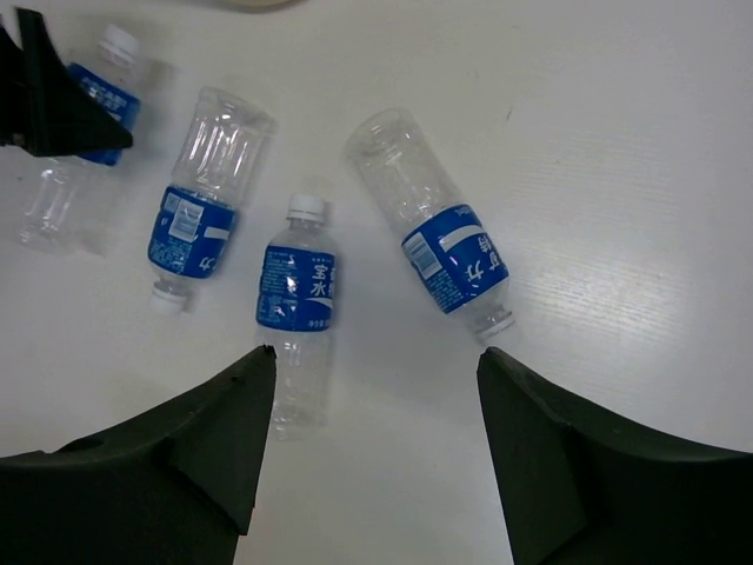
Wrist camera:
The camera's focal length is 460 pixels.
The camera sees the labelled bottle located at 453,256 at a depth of 34.0 cm.
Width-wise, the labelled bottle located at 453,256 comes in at 5.9 cm.
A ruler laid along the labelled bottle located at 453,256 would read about 21.9 cm.
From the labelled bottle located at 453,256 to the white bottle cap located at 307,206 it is 13.5 cm.
